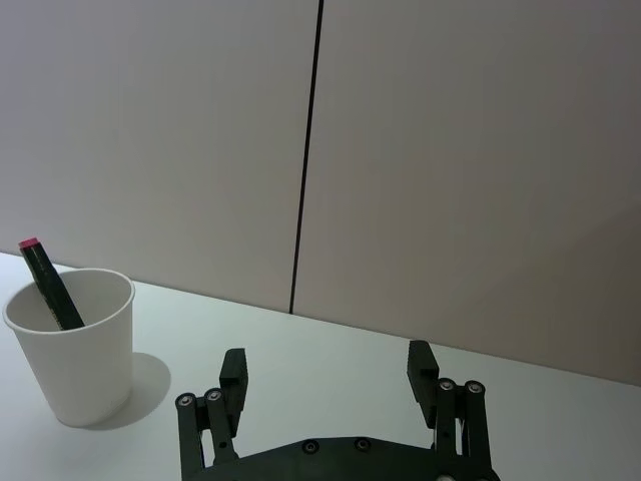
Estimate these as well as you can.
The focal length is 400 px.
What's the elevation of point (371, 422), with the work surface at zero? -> Its height is 0mm.
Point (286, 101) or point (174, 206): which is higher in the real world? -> It's point (286, 101).
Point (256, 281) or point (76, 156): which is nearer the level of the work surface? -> It's point (256, 281).
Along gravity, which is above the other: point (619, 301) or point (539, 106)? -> Point (539, 106) is higher.
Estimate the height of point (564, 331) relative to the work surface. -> Its height is 73mm.
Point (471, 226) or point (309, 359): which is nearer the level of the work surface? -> Point (309, 359) is lower.
